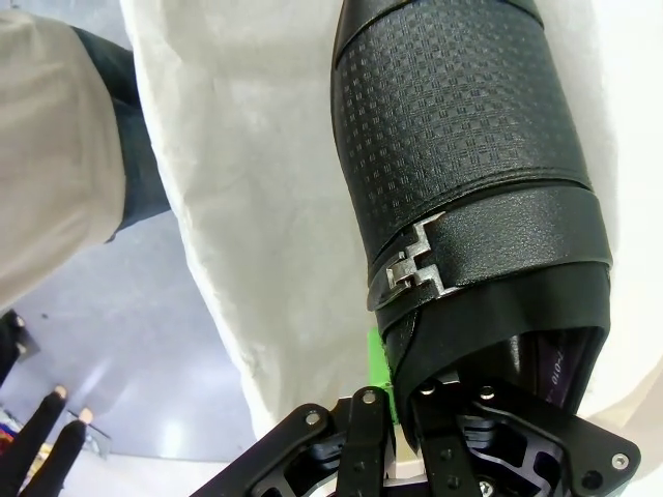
- depth reading for the spot at x=140, y=271: 1.342 m
- camera-to-spot at x=575, y=308 distance: 0.090 m
- distance from camera to the shoe near x=466, y=154: 0.100 m
- greater camera distance (the spot at x=502, y=279, the spot at x=244, y=159): the spot at x=244, y=159
- the spot at x=91, y=314 depth: 1.455 m
- distance between the spot at x=506, y=92 and the spot at x=91, y=314: 1.809 m
- measured distance the spot at x=140, y=271 to the shoe near x=466, y=154: 1.477 m
- est. distance the spot at x=388, y=199 to the spot at x=575, y=308: 0.066 m
